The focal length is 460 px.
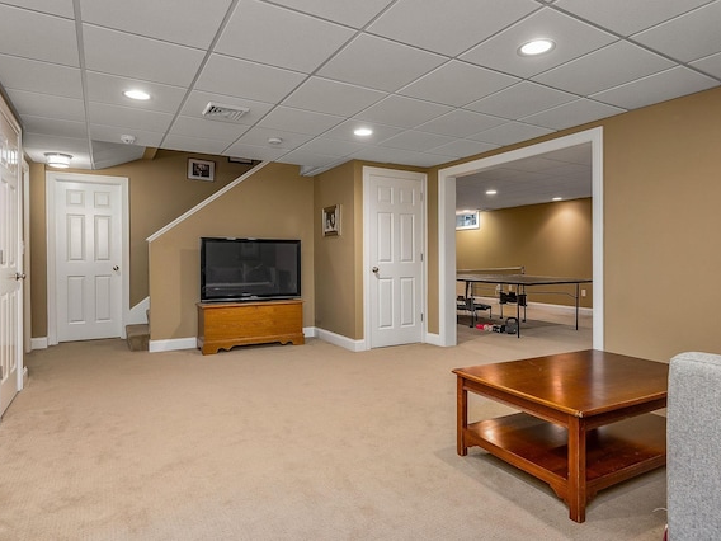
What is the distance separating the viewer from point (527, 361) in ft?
8.83

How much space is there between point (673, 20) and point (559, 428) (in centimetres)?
210

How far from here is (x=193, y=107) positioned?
338 centimetres

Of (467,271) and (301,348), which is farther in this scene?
(467,271)

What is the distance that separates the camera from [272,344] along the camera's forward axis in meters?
5.57

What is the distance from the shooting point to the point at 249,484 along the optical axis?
7.04ft

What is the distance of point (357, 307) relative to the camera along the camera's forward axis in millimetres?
5262

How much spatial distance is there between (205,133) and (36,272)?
3121mm

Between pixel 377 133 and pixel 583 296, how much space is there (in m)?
6.57

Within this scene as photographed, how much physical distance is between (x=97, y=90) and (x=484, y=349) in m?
4.49

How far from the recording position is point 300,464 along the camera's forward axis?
236 cm

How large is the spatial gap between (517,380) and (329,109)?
2.37 metres

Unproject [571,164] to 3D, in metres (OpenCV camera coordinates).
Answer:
(2.54, -1.28, 5.53)

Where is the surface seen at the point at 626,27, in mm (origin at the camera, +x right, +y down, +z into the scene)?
(1303, -1192, 2253)

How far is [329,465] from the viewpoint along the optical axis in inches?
92.5

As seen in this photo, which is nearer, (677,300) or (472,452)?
(472,452)

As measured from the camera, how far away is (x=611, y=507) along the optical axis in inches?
77.1

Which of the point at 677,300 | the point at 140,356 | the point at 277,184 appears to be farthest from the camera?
the point at 277,184

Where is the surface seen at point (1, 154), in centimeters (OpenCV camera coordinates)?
(-241, -78, 303)

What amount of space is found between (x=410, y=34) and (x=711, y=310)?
105 inches

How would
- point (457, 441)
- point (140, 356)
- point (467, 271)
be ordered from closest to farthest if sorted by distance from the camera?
point (457, 441), point (140, 356), point (467, 271)

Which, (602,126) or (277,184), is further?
(277,184)

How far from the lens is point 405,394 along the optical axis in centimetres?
357
